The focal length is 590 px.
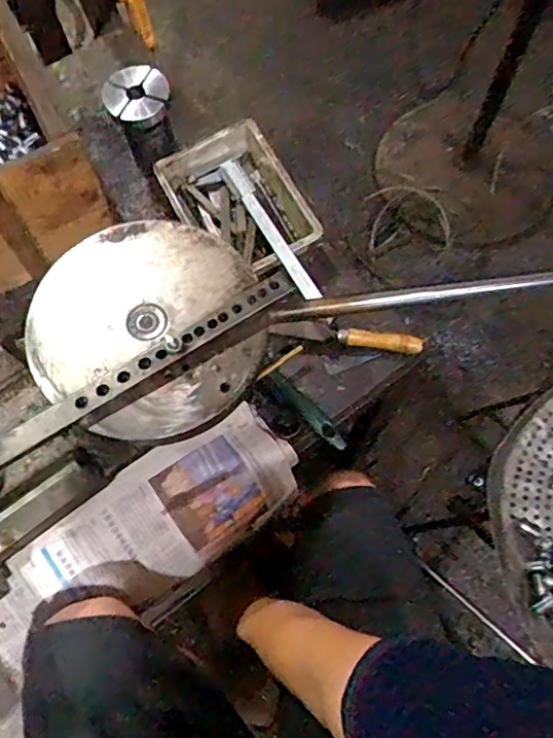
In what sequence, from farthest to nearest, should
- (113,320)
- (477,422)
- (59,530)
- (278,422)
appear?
1. (477,422)
2. (278,422)
3. (59,530)
4. (113,320)

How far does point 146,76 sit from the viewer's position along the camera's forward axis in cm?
61.6

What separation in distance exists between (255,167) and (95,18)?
30.5 centimetres

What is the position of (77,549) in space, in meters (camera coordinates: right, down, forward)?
(-0.175, 0.159, 0.522)

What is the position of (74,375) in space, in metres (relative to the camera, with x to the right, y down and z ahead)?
(-0.156, 0.005, 0.457)

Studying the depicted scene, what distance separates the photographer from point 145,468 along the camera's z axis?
1.775ft

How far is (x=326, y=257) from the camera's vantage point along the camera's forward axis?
66.3 centimetres

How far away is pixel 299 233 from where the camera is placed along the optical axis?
67.1 cm

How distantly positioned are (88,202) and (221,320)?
0.767 ft

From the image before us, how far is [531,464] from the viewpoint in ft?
2.066

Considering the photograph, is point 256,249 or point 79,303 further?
point 256,249

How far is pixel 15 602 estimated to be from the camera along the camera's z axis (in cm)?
50.9

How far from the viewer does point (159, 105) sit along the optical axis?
62.0 centimetres

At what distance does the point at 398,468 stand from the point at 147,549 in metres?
0.274

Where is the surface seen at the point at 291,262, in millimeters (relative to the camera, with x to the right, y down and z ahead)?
(15, -106, 594)

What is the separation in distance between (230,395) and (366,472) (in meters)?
0.235

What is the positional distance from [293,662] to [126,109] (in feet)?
1.830

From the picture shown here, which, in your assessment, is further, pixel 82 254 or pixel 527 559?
pixel 527 559

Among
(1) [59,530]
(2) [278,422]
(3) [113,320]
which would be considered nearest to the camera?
(3) [113,320]

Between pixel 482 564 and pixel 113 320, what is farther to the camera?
pixel 482 564

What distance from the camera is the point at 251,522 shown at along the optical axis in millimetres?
591

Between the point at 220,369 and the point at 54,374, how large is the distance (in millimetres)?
128

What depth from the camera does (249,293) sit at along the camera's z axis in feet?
1.551
